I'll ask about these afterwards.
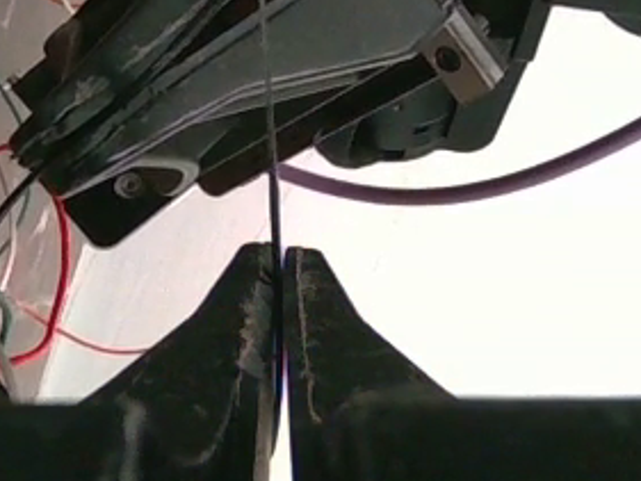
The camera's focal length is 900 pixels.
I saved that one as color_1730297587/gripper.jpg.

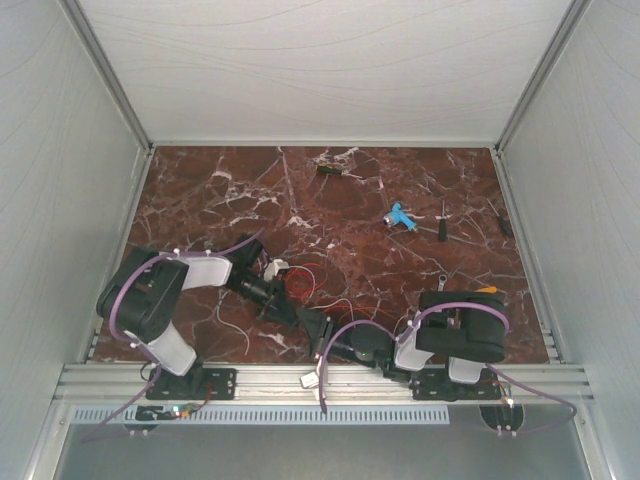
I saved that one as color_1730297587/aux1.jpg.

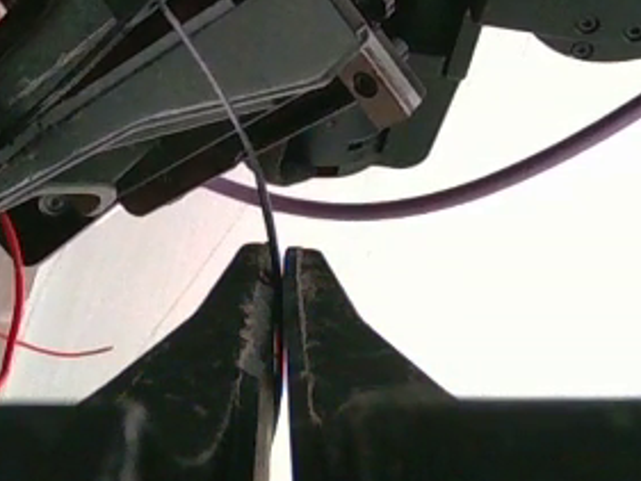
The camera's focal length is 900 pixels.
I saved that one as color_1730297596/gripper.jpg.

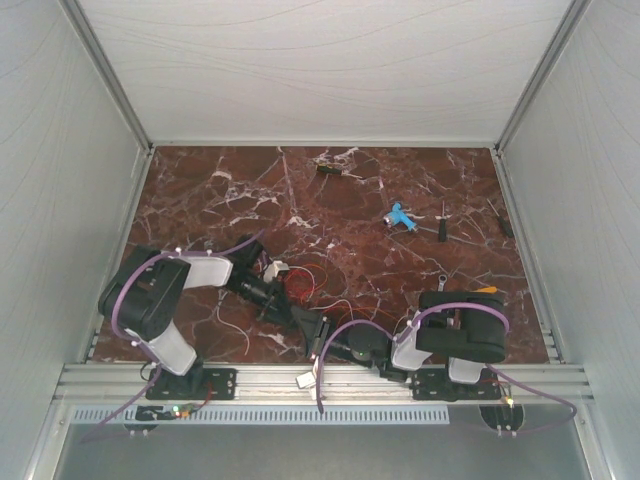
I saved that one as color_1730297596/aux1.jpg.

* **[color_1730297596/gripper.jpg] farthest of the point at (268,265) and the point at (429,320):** the point at (429,320)
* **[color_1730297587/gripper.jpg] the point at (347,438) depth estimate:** 4 centimeters
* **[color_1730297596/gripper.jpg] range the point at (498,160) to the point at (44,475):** 72 centimeters
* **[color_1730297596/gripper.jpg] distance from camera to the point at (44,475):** 3 centimeters
